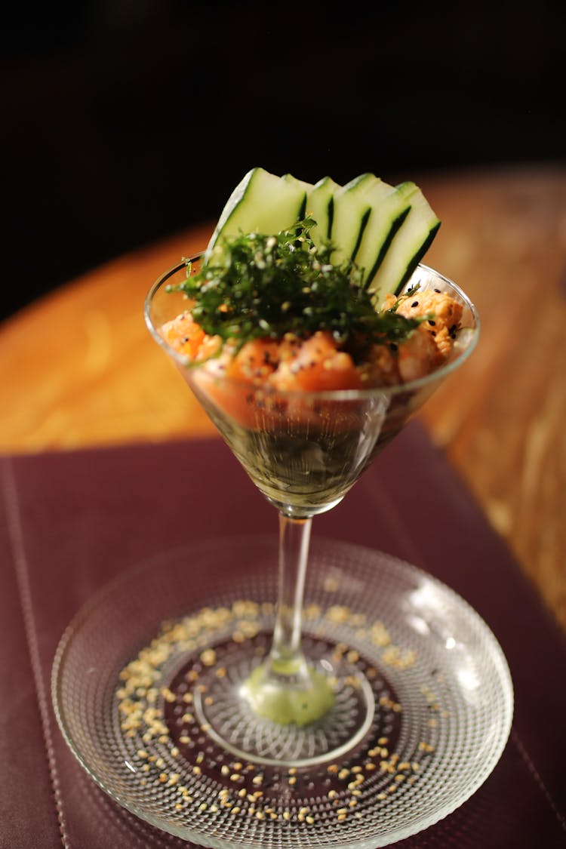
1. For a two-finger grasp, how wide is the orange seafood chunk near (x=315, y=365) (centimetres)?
2.3 cm wide.
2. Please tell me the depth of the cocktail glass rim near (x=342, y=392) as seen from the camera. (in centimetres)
Roughly 40.8 cm from the viewpoint.
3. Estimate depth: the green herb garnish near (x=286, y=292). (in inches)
16.8 in from the camera.
